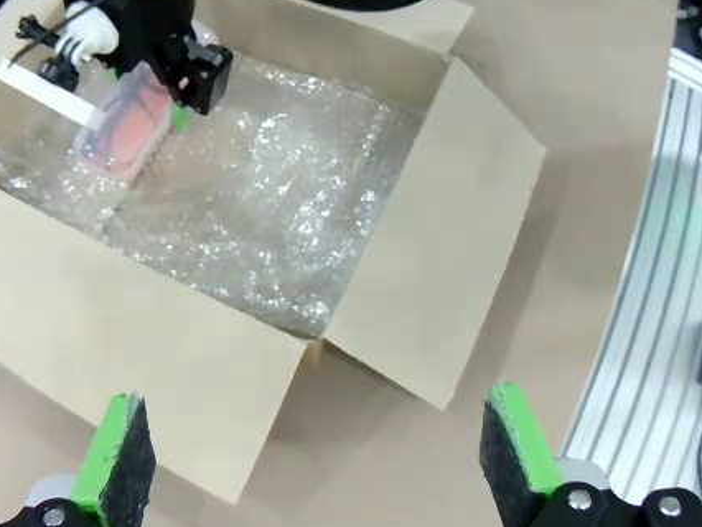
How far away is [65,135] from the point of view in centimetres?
51.0

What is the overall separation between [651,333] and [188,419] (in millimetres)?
535

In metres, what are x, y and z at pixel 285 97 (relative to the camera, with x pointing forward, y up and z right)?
(0.538, 0.153, -0.059)

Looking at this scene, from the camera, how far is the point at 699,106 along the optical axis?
0.762 meters

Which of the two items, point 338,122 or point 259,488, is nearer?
point 259,488

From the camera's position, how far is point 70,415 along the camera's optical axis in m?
0.451

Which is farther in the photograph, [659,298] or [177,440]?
[659,298]

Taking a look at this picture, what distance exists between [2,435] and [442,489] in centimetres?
37.3

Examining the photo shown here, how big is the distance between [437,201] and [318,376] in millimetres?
169

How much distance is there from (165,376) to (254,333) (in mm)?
74

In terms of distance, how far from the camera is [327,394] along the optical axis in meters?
0.470

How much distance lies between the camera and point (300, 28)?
0.498 metres

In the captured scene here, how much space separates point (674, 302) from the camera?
2.170 ft

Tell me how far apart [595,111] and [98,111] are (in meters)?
0.469

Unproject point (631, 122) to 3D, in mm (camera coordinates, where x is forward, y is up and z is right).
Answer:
(561, 142, 293)

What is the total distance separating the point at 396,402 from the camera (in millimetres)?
470

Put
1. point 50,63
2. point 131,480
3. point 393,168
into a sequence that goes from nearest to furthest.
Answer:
1. point 131,480
2. point 50,63
3. point 393,168

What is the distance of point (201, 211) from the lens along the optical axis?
49.6cm

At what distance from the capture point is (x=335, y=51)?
50.7 cm

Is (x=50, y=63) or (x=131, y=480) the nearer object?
(x=131, y=480)

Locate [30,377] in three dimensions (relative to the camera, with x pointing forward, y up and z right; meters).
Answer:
(0.412, -0.091, -0.247)

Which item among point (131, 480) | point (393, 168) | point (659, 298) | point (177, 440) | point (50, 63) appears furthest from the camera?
point (659, 298)

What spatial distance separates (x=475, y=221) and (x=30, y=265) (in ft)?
1.114
